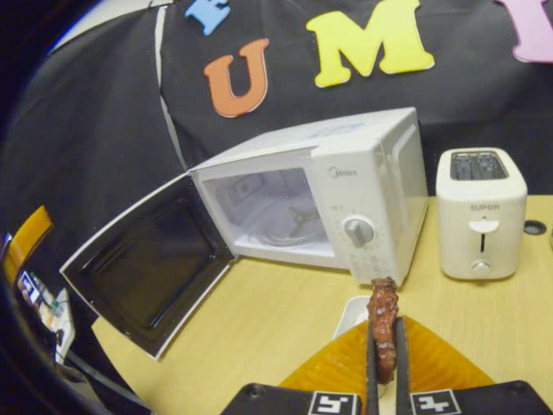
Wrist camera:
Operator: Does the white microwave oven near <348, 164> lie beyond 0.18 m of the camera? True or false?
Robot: true
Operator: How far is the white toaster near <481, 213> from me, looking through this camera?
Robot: around 0.242 m
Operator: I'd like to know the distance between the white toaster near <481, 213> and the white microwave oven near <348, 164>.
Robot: around 0.176 m
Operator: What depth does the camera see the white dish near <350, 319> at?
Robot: around 0.305 m
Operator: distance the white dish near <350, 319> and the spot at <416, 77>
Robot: around 0.637 m
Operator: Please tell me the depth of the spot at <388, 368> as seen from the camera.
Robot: around 0.086 m
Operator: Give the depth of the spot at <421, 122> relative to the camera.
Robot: around 0.572 m
